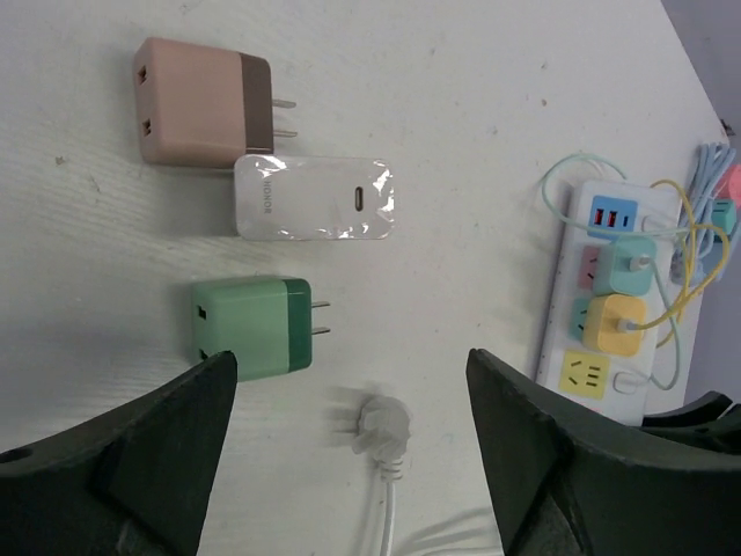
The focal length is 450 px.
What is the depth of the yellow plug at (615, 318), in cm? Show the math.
Actual size ≈ 4.3 cm
Edges: (609, 353), (620, 294)
Size in pixels = √((620 − 609)² + (353 − 294)²) = 60 px
Depth = focal length × actual size ÷ size in pixels = 450 × 4.3 ÷ 60 = 32.2 cm
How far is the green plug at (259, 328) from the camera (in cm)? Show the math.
Actual size ≈ 4.8 cm
Edges: (194, 330), (312, 327)
Size in pixels = √((312 − 194)² + (330 − 327)²) = 118 px
Depth = focal length × actual size ÷ size in pixels = 450 × 4.8 ÷ 118 = 18.3 cm
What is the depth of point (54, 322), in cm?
15.8
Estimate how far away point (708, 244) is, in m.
0.57
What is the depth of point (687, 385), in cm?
71.9
